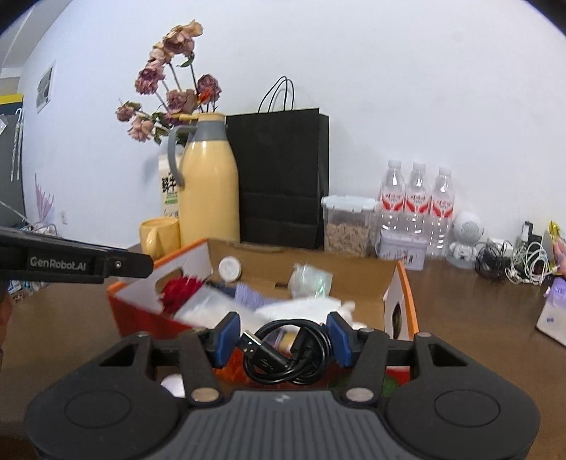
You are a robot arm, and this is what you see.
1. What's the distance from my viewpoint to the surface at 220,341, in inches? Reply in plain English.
It's roughly 3.8in from the lens.
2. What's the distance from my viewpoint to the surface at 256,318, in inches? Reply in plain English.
It's roughly 9.9in from the lens.
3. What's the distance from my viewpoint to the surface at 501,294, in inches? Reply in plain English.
It's roughly 15.4in from the lens.
